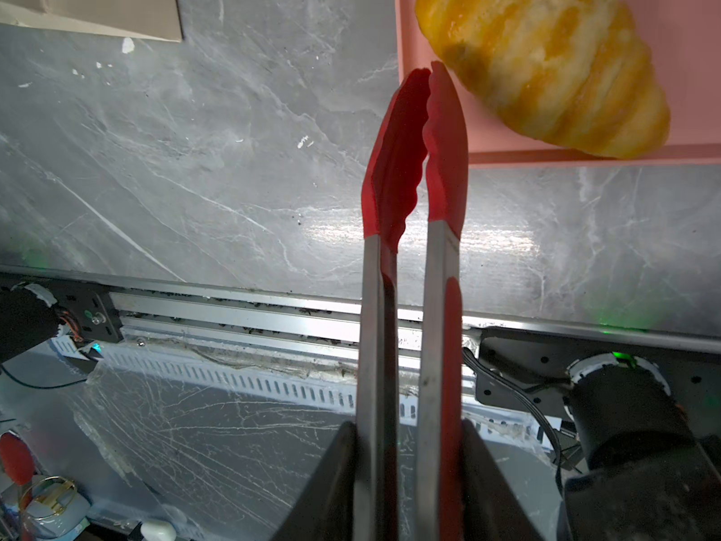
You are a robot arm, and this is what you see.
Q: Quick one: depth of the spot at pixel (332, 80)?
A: Roughly 20.5 cm.
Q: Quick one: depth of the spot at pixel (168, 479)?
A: Roughly 54.9 cm.
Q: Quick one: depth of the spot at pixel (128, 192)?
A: Roughly 31.7 cm.
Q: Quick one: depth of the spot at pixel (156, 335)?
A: Roughly 39.2 cm.
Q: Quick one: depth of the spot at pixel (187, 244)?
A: Roughly 32.0 cm.
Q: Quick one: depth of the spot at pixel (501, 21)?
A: Roughly 12.5 cm.
